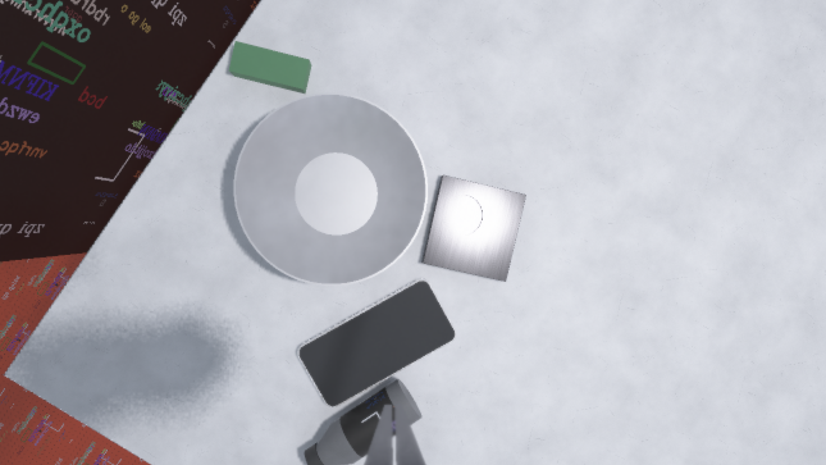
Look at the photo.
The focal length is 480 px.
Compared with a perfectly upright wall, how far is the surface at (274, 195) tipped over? approximately 38 degrees
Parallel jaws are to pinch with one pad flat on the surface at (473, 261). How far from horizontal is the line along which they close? approximately 90 degrees
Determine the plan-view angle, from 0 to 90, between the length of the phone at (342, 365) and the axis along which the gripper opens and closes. approximately 28 degrees
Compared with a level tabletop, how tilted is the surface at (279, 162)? approximately 52 degrees
